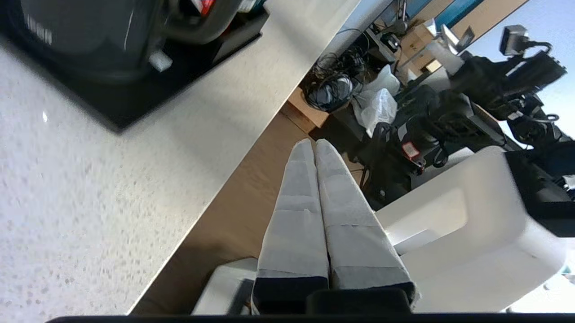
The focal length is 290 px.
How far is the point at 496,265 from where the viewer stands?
10.55 inches

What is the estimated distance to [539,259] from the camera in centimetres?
25.7

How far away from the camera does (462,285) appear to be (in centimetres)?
28.6

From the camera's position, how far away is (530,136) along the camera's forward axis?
1.672ft

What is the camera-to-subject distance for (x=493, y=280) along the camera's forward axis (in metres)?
0.28

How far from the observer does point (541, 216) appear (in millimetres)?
258

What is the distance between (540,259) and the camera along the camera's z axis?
257mm

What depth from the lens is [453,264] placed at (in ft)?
0.93

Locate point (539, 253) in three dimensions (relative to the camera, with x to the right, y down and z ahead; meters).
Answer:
(0.221, 0.079, 0.255)

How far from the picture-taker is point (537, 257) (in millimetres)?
257
